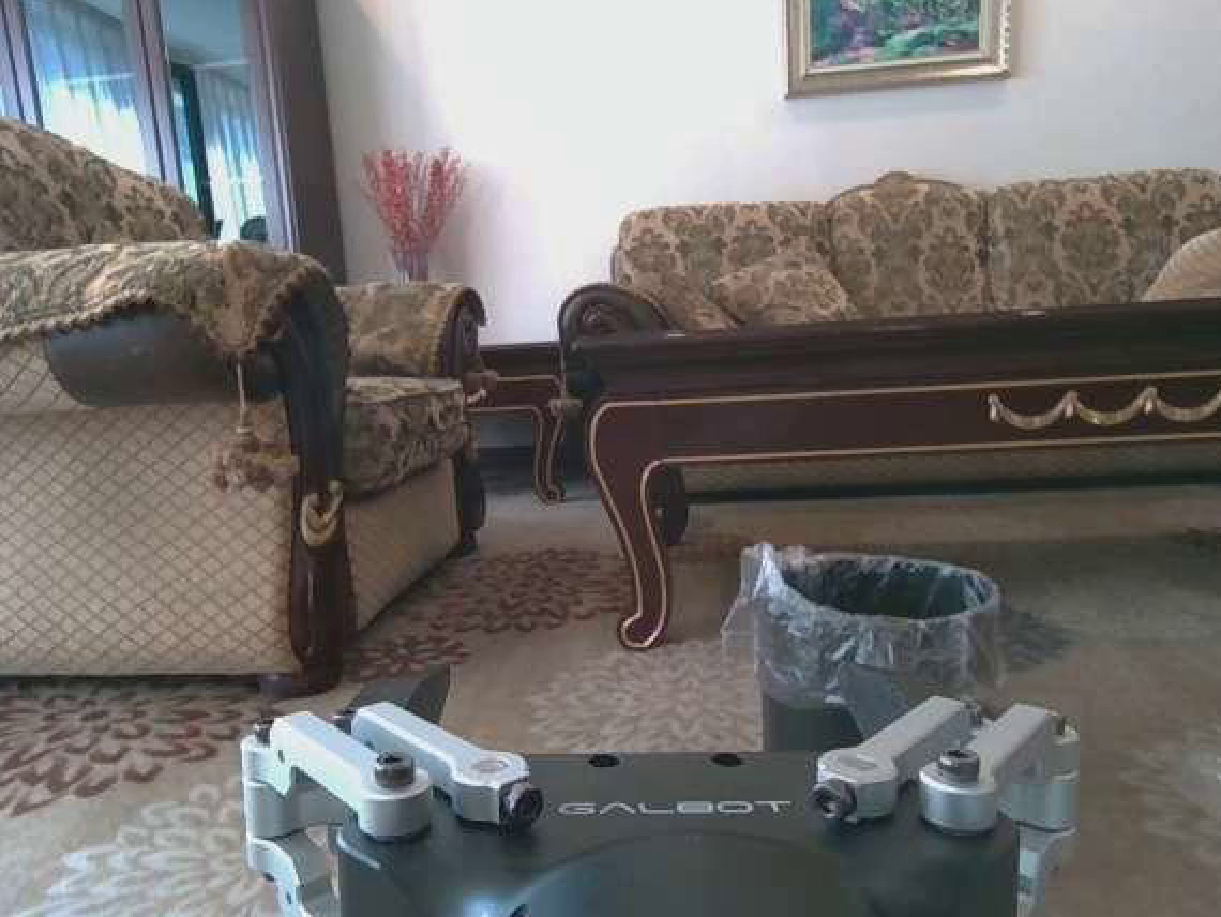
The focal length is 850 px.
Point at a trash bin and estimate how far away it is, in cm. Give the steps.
Location: (860, 637)
Edges: (750, 647), (999, 647)
Apparent size = 999 - 750 = 249 px
True size ≈ 21.5 cm
Distance from the camera = focal length · true size / apparent size = 850 · 21.5 / 249 = 73.4 cm
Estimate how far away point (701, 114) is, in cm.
317.4
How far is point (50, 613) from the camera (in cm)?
125.7
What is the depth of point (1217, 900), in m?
0.721
